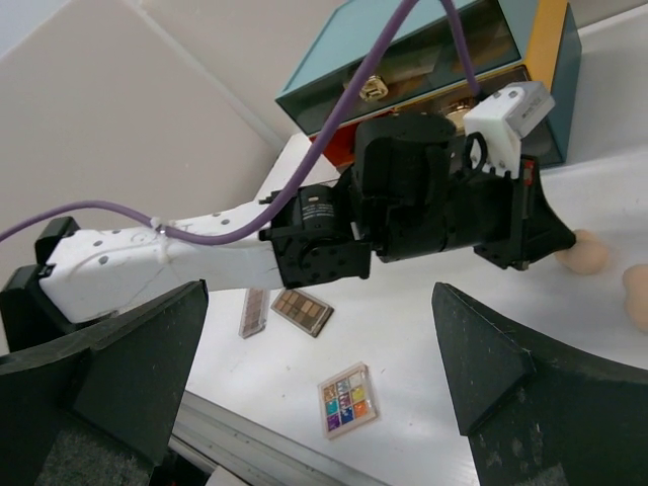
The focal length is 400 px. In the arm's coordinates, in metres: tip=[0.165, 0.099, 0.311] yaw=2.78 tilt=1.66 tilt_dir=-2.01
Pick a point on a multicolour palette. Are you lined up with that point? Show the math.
Multicolour palette: pixel (347, 400)
Going straight down, the gripper lands at: (557, 484)
Offset right in the image ≈ -0.195 m
Offset up in the image ≈ 0.120 m
Image right, in the arm's axes = (cos(yaw), sin(yaw)) = (cos(2.78), sin(2.78)) = (-0.935, 0.354)
Image up, in the arm's axes = (-sin(yaw), cos(yaw)) = (-0.354, -0.935)
Move = offset right · image right + offset up · image up = -0.195 · (-0.935, 0.354) + 0.120 · (-0.354, -0.935) = (0.140, -0.181) m
Target = tip + move = (0.165, 0.099) + (0.140, -0.181) = (0.305, -0.082) m
Length of the move = √(0.140² + (-0.181)²) = 0.229 m
Lined up (within 0.02 m)? 0.229 ≥ 0.02, so no
